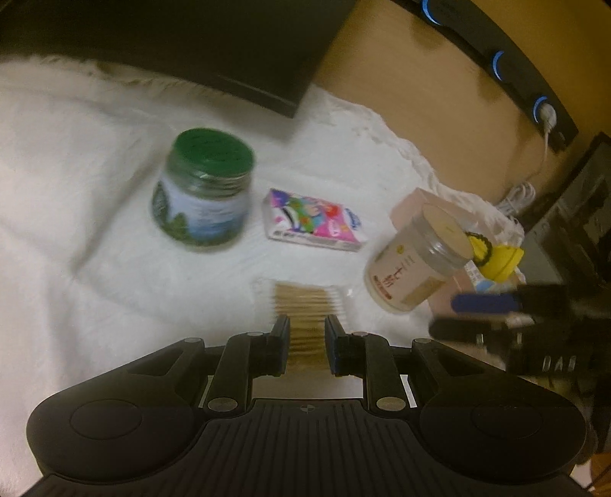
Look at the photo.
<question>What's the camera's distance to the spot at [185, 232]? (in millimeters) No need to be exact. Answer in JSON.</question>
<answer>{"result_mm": 208}</answer>
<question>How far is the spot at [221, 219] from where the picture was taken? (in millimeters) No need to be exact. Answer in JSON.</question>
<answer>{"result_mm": 211}</answer>
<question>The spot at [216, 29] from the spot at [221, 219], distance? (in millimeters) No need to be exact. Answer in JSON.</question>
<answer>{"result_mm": 222}</answer>
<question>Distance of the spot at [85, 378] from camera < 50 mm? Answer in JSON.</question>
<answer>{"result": false}</answer>
